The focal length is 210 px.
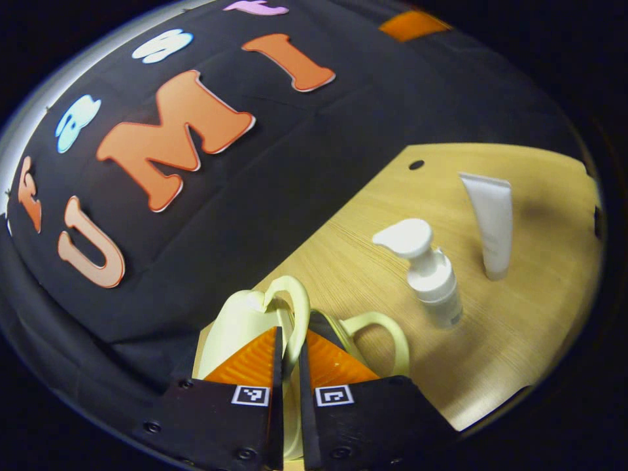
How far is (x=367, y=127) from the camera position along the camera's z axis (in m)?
0.548

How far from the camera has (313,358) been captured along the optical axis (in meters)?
0.096

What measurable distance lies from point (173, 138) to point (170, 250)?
0.377 meters

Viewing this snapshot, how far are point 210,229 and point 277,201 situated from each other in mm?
219

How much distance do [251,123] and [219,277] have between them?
0.546 meters

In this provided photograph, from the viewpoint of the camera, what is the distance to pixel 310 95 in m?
0.489

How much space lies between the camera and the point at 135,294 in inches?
20.16

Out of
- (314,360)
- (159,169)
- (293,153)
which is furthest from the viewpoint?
(293,153)

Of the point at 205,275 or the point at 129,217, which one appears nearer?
the point at 129,217

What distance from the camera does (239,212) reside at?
0.576 m

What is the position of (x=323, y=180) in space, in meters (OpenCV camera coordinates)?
(0.033, -0.196, 0.642)

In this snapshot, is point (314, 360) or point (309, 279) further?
point (309, 279)

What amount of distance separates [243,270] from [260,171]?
0.361 metres

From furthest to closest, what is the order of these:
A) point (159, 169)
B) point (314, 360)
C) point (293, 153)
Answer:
1. point (293, 153)
2. point (159, 169)
3. point (314, 360)

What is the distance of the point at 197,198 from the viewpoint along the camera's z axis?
0.510 metres

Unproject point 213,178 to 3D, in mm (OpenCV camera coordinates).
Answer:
(-272, -183, 510)

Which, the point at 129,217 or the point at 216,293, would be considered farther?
the point at 216,293

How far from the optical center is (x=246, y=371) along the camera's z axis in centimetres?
7.7

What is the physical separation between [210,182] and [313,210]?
0.327 meters

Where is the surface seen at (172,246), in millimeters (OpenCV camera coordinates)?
(-423, 37, 525)

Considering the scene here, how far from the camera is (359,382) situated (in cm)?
6.7

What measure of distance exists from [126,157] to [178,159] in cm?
17.2

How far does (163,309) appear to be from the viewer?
577 millimetres
